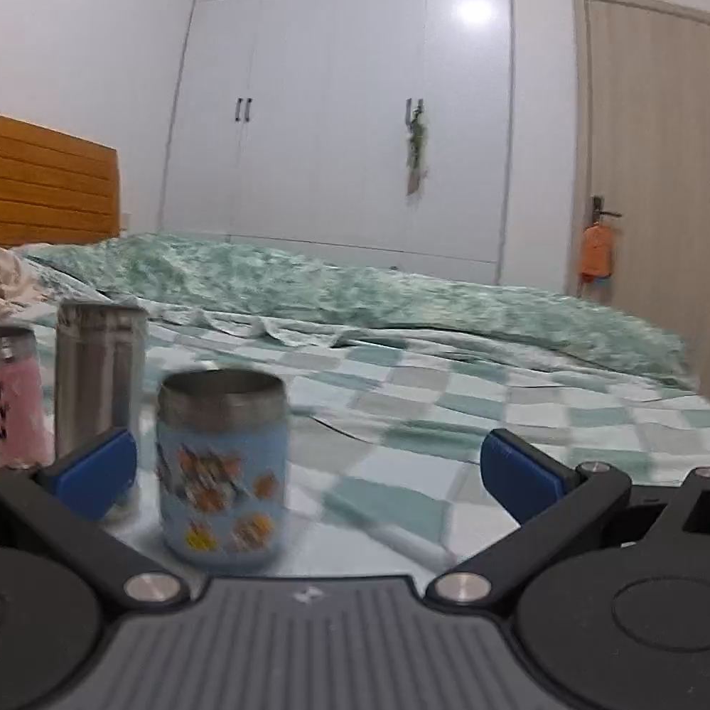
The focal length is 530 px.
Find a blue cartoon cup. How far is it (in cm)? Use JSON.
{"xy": [224, 470], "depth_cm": 27.5}
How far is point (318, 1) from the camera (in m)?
2.343
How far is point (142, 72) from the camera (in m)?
2.333
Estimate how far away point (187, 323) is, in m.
1.121
